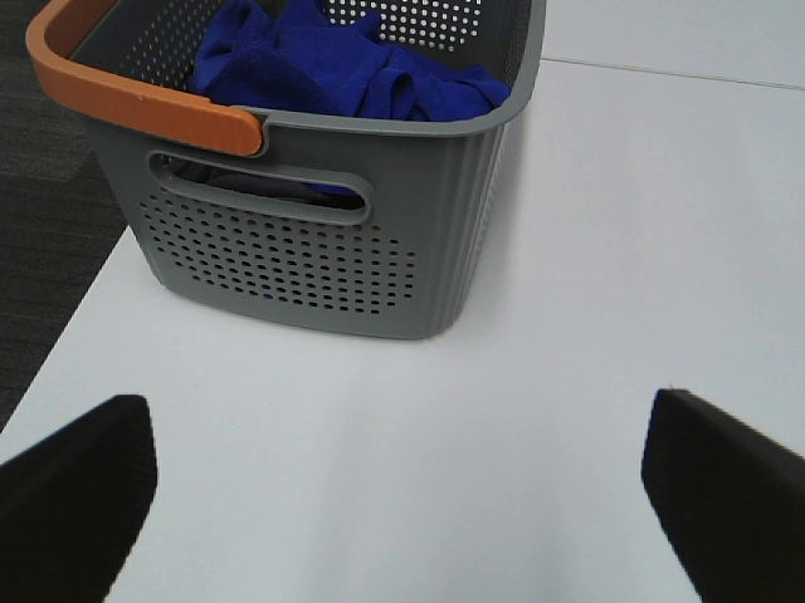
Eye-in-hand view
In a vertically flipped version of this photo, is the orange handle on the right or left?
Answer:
Left.
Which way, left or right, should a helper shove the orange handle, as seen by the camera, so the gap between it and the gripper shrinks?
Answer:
Right.
